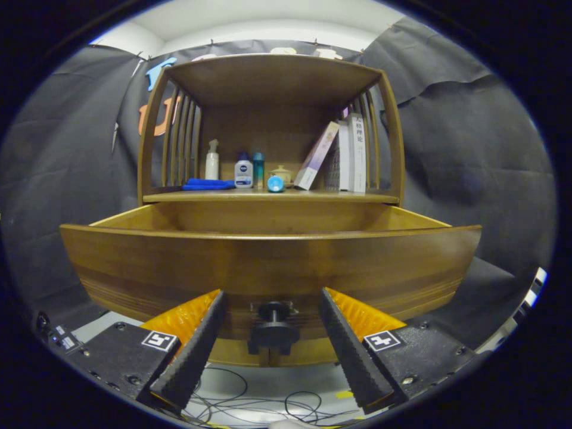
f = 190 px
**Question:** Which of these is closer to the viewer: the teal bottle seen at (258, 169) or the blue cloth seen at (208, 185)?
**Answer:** Looks like the blue cloth.

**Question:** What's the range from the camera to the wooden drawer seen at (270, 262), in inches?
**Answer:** Around 5.6 in.

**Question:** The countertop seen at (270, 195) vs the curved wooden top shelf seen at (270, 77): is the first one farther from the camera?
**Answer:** Nope.

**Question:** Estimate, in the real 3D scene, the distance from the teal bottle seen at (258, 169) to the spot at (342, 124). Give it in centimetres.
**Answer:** Around 32.7 cm.

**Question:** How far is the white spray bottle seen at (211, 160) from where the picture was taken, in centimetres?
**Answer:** 58.5 cm from the camera.

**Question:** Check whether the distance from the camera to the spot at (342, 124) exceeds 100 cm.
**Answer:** Nope.

